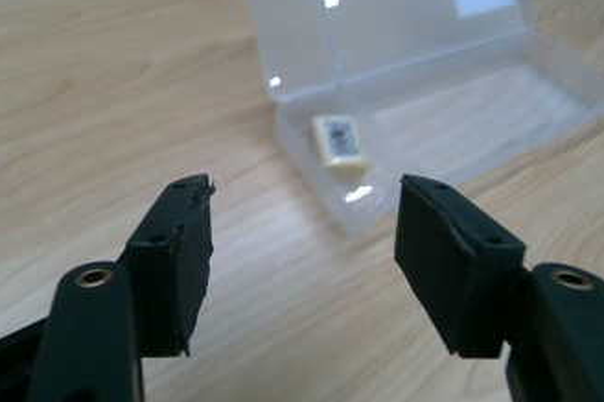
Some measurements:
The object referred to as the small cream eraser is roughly 3.5 centimetres long.
